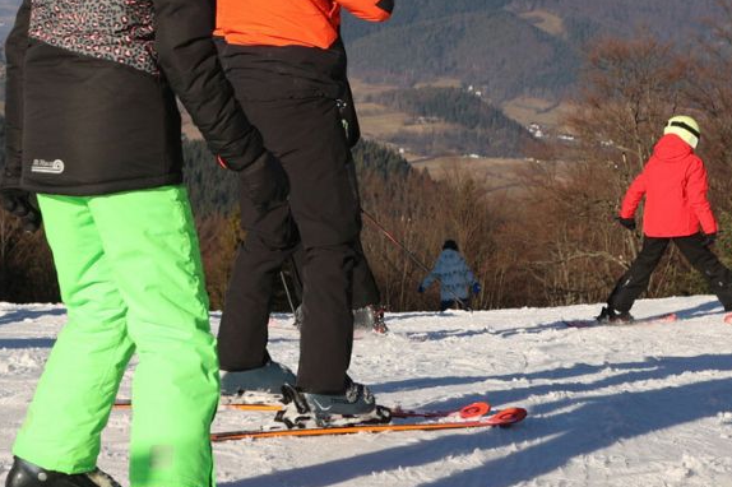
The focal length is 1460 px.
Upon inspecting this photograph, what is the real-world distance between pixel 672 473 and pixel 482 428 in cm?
86

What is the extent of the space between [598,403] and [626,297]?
5.06 meters

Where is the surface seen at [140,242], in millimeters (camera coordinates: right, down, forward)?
(-544, 0, 3498)

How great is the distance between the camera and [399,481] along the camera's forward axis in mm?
5040

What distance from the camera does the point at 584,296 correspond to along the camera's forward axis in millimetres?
53466

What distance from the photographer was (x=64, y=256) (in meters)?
3.68

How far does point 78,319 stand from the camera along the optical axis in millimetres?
3709

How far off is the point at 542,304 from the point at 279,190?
189 feet

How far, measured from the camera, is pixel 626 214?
1216 cm

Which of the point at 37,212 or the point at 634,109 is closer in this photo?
the point at 37,212

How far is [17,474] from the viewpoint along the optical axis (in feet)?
12.7

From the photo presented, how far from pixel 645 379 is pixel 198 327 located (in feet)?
16.9

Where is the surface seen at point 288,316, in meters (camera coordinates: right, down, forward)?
(-0.71, 0.67, 13.37)

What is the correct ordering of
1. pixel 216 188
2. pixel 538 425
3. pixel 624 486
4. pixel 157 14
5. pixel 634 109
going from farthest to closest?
pixel 216 188
pixel 634 109
pixel 538 425
pixel 624 486
pixel 157 14

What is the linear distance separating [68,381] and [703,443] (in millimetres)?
3352

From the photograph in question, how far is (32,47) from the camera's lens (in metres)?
3.66

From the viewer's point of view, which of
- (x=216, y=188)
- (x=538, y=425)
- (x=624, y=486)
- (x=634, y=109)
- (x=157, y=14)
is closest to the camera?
(x=157, y=14)

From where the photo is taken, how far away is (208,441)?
3.58 meters

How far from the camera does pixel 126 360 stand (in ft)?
12.5

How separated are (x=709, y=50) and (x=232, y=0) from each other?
59489mm

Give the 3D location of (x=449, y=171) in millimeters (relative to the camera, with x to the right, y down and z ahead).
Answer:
(3888, -3393, 68830)

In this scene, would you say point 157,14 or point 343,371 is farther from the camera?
point 343,371

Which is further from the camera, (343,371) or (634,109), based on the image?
(634,109)
